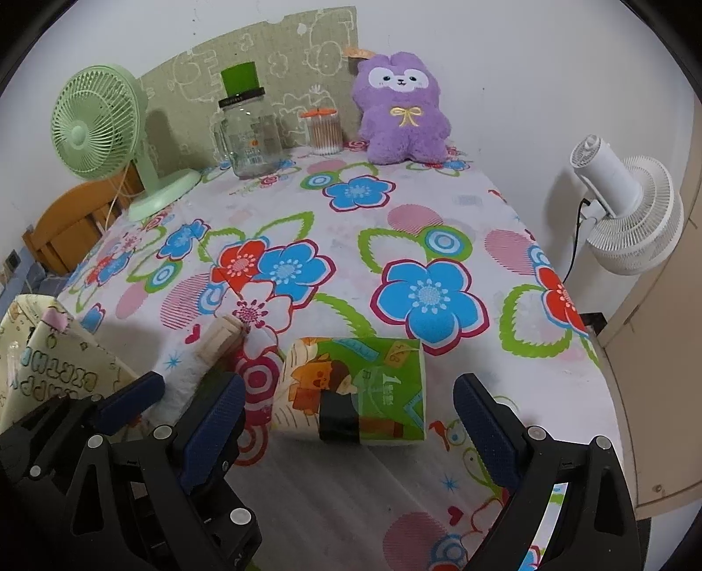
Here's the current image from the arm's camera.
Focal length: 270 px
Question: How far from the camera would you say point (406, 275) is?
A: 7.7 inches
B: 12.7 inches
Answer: A: 7.7 inches

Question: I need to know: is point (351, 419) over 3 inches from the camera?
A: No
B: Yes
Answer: B: Yes

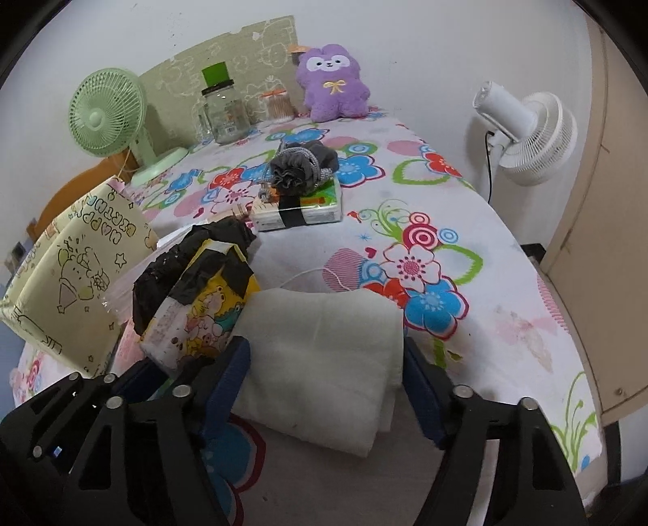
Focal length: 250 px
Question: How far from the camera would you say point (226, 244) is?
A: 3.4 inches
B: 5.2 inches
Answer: B: 5.2 inches

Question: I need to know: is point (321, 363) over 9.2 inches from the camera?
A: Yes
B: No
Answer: B: No

